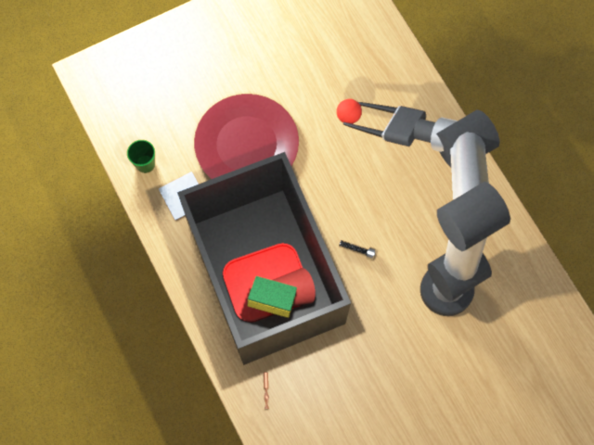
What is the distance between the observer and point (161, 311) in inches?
112.59

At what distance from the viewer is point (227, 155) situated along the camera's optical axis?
236.4cm

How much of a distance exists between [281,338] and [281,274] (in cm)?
22.1

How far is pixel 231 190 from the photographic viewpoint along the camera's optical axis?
2194mm

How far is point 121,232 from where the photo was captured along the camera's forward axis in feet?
9.638

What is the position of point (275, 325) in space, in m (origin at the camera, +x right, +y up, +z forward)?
(-0.052, -0.245, 2.232)

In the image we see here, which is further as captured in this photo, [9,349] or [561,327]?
[9,349]

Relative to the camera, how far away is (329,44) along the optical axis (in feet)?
8.092

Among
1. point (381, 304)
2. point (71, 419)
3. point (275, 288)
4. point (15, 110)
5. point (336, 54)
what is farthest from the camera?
point (15, 110)

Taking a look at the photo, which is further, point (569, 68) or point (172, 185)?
point (569, 68)

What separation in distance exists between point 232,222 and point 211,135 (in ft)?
0.776

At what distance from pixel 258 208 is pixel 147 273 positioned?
707 mm

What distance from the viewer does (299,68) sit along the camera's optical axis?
2445mm

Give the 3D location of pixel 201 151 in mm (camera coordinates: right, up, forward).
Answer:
(-238, 177, 2354)

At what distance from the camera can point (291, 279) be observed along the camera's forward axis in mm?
2168

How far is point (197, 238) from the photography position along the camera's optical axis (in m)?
2.071

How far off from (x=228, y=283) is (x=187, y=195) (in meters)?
0.269
